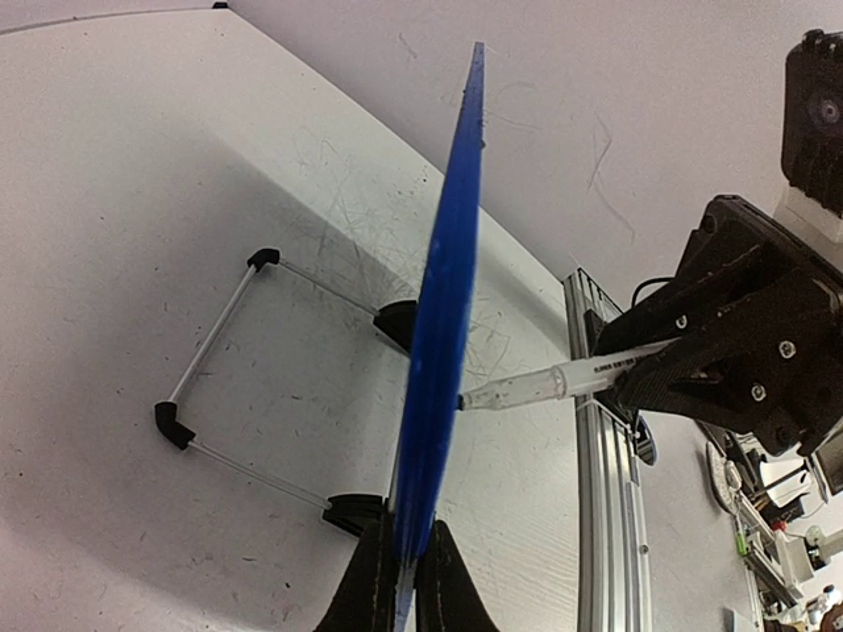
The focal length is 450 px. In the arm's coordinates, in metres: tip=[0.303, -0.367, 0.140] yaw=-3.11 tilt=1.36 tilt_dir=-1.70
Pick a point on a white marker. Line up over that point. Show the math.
White marker: at (586, 375)
Spot straight below the gripper: (234, 600)
Gap right in the picture ≈ 0.041 m
Gap up in the picture ≈ 0.046 m
Picture right, in the arm's axes = (cos(yaw), sin(yaw)) = (cos(-3.11), sin(-3.11)) = (-1.000, -0.032)
Picture up, in the arm's axes = (-sin(yaw), cos(yaw)) = (0.032, -1.000)
Move = gap right · picture right + gap up · picture up = 0.041 · (-1.000, -0.032) + 0.046 · (0.032, -1.000) = (-0.040, -0.047) m
Goal = tip + move = (0.303, -0.367) + (-0.040, -0.047) = (0.263, -0.414) m
Distance to move = √((-0.040)² + (-0.047)²) = 0.062 m
Lined up already (within 0.02 m)? 0.062 ≥ 0.02, so no
